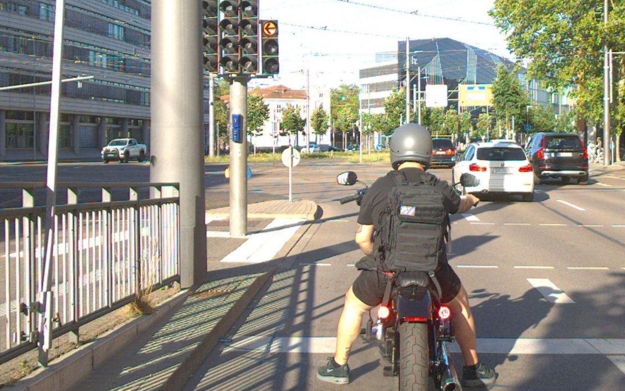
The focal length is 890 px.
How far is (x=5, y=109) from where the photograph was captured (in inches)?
3105

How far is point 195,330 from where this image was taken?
6808 millimetres

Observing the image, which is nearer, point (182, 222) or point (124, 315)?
point (124, 315)

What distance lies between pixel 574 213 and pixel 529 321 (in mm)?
12109

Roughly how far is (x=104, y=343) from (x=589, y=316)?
13.9 ft

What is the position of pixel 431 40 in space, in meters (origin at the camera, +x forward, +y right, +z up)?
(35.86, 4.83, 5.99)

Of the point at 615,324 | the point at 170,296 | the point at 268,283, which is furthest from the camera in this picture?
the point at 268,283

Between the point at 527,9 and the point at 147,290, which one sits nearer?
the point at 147,290

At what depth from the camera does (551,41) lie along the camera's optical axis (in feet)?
201

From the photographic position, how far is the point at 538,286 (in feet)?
31.3

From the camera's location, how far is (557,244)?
13.1 metres

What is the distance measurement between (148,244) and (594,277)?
5.35 m

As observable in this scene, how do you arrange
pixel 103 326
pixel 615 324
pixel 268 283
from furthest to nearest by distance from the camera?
pixel 268 283 → pixel 615 324 → pixel 103 326

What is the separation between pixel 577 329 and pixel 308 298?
2713 mm

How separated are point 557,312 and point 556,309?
0.11 meters

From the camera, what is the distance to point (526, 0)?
63231 millimetres

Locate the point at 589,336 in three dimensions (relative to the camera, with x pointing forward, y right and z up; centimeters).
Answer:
(707, 222, -108)

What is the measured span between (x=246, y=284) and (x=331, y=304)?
902 millimetres

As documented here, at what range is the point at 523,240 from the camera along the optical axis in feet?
45.4

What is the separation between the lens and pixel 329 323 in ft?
25.4

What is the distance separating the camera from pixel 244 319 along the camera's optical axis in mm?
7841

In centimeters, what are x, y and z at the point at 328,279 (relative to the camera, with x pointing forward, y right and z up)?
(1000, 19, -88)

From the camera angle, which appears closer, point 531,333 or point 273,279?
point 531,333
